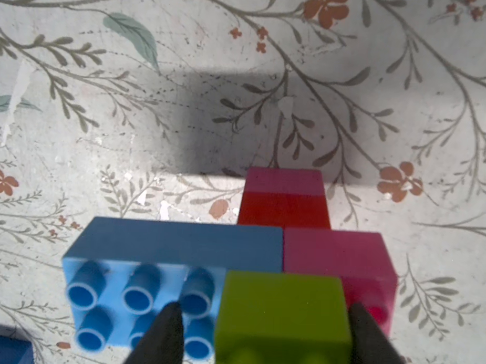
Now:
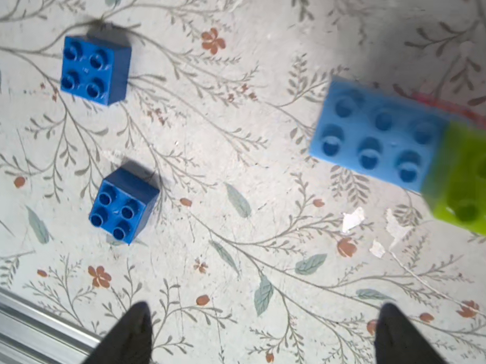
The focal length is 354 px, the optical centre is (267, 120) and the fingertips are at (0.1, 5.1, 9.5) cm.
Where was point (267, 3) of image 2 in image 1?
[38, 123]
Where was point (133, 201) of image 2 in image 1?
out of view
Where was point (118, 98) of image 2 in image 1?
out of view
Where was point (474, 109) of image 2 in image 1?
[323, 170]
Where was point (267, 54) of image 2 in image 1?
[68, 177]
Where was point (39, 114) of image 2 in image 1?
out of view
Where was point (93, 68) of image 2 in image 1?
out of view
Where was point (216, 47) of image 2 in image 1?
[9, 187]
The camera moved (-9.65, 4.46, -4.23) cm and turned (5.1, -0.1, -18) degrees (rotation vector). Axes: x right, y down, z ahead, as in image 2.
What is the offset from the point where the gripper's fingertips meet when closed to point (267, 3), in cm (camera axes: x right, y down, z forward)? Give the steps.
Match in image 1: (38, 123)
Lens distortion: small
Corrected for the turn = (38, 123) rotated by (-5.1, 0.1, 18) degrees = (45, 83)
Shift in x = 45 - 267 = -222 px
Pixels from centre = 45 - 267 = -222 px
Depth = (focal length · move right - pixels from centre · move ahead) / shift = (354 · (-9.65) - (-222) · (-4.23)) / (-222) = (-3416.1 - 939.06) / (-222) = -4355.16 / (-222) = 19.6 cm
Right of the camera ≈ 0.0 cm
Down from the camera ≈ -6.1 cm
From the fingertips = (right, down, depth) - fingertips = (0.0, -6.1, 19.6) - (0.1, 5.1, 9.5) = (-0.1, -11.2, 10.1) cm
Between the fingers? no
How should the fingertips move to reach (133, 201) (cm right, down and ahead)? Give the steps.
Match in image 1: out of view, so can't triangulate
Depth by eye ≈ 21.8 cm
Right of the camera ≈ -8.3 cm
Down from the camera ≈ 4.7 cm
From the fingertips = (right, down, depth) - fingertips = (-8.3, 4.7, 21.8) - (0.1, 5.1, 9.5) = (-8.4, -0.4, 12.3) cm
Between the fingers? no
